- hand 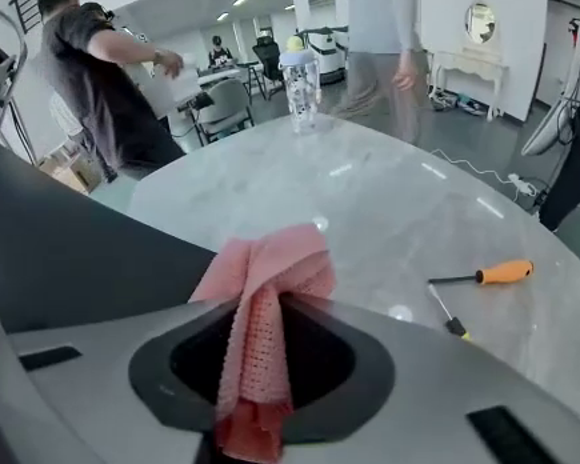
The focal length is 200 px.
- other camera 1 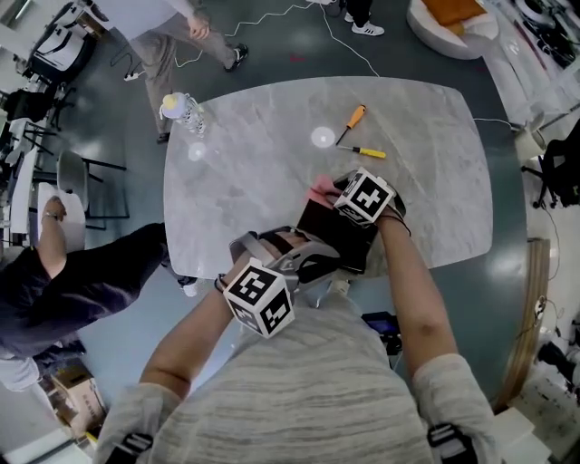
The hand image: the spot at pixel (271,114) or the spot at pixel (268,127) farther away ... spot at pixel (271,114)
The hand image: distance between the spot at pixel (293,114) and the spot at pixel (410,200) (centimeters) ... 34.9
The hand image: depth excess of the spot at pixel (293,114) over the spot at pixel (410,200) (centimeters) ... 14.2
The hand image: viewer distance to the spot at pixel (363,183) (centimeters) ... 36.4
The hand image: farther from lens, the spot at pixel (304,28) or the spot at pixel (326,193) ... spot at pixel (304,28)
